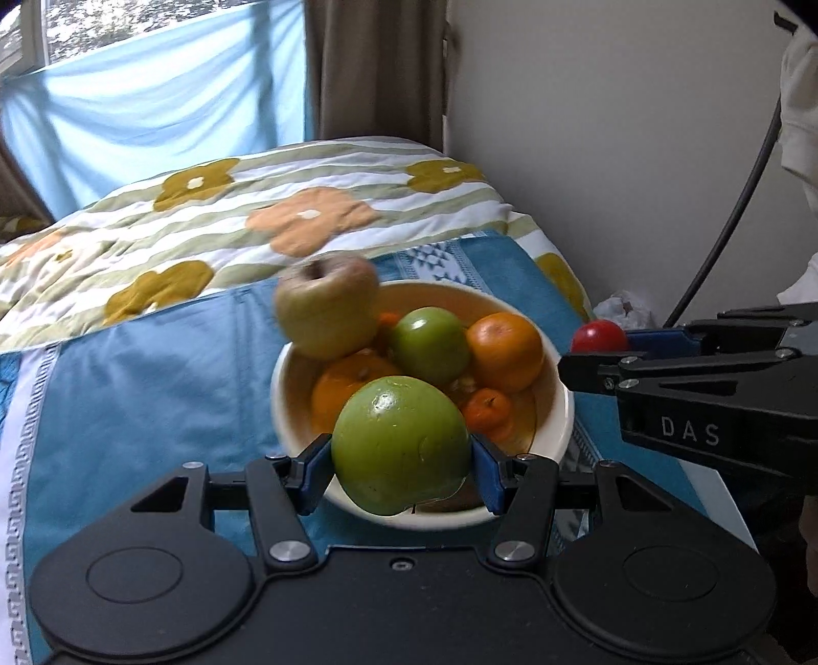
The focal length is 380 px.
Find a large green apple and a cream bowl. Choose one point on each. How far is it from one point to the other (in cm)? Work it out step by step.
Large green apple: at (400, 444), depth ~ 11.8 cm
Cream bowl: at (560, 409), depth ~ 24.1 cm
Offset across the image ~ 10.8 cm
Depth offset = 24.1 - 11.8 = 12.3 cm
Straight-line distance = sqrt(offset across the image**2 + depth offset**2) = sqrt(10.8**2 + 12.3**2) = 16.4 cm
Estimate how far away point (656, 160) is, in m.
0.59
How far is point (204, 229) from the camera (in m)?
0.78
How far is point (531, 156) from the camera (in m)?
0.96
